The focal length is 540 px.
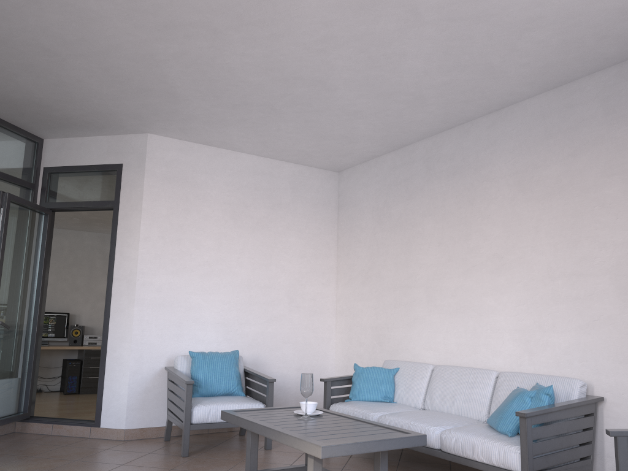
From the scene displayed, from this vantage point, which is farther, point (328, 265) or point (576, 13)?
point (328, 265)

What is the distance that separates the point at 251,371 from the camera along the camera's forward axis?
5114 millimetres

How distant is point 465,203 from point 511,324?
1136 millimetres

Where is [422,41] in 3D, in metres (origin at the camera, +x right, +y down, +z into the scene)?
(0.70, -1.26, 3.53)

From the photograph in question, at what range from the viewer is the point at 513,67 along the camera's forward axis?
3854 millimetres

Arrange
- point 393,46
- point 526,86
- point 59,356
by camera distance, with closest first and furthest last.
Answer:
point 393,46 < point 526,86 < point 59,356

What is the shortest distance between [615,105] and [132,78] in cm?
351

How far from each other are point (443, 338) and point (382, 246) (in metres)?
1.26

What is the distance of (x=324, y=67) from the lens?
391cm

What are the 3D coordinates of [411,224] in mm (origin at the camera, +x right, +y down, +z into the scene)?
(960, -112, 5371)

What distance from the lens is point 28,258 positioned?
5150 mm

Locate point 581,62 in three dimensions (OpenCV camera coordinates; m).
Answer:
(1.85, -1.19, 3.76)

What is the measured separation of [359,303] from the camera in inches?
234

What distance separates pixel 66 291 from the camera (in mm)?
9233

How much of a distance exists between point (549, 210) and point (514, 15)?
1.54 m

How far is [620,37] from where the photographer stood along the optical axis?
11.2ft

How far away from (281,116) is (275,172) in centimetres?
131

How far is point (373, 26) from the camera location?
337cm

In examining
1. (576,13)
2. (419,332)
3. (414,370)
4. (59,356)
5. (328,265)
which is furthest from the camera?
(59,356)

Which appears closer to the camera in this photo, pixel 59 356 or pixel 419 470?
pixel 419 470

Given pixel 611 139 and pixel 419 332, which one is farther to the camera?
pixel 419 332

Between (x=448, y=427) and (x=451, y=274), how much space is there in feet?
4.86

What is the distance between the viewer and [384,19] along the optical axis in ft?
10.8
